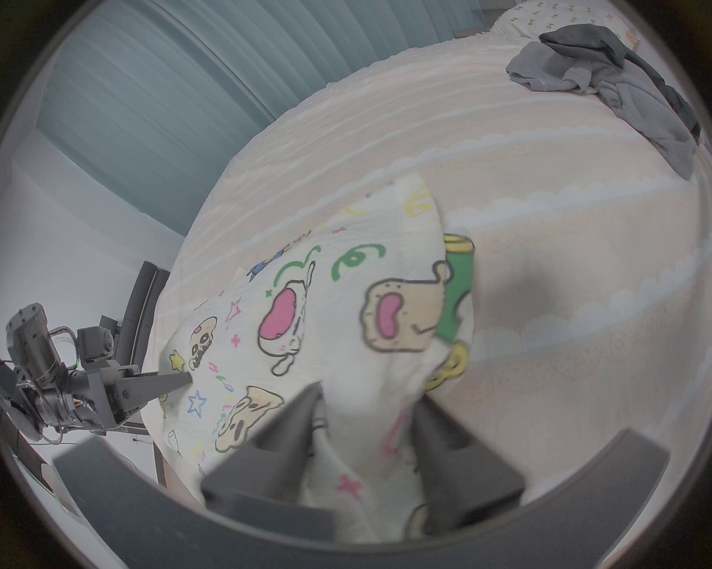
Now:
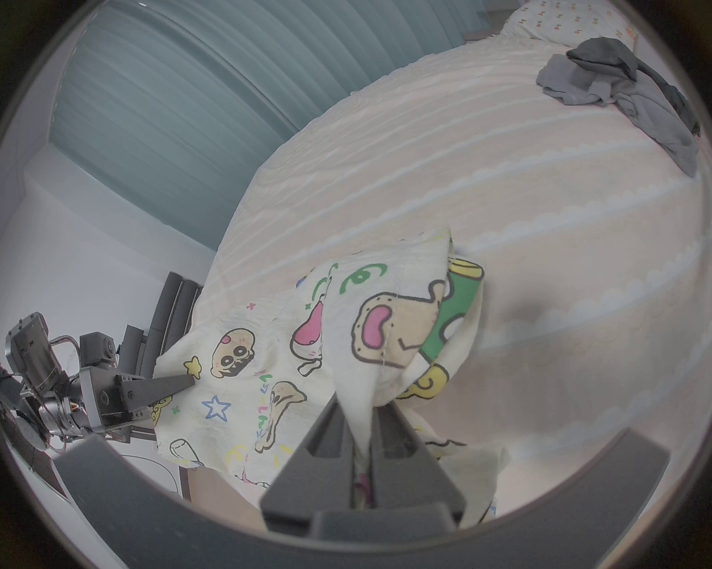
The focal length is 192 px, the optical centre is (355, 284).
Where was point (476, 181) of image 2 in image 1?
[394, 173]
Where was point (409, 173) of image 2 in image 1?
[336, 167]
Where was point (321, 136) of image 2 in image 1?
[287, 128]
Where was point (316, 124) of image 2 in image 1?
[290, 115]
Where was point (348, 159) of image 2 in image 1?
[295, 153]
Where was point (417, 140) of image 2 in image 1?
[357, 132]
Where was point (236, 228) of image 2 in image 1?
[200, 220]
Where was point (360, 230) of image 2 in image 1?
[278, 228]
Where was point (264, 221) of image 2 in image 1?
[219, 214]
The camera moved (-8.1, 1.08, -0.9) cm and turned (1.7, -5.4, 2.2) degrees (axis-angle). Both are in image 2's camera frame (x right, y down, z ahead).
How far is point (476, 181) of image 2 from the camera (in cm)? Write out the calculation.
Match in image 1: (394, 173)
Lens distortion: too large to triangulate
Depth ≈ 16.7 cm
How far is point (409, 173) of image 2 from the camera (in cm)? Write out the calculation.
Match in image 1: (336, 167)
Lens distortion: too large to triangulate
Depth ≈ 22.8 cm
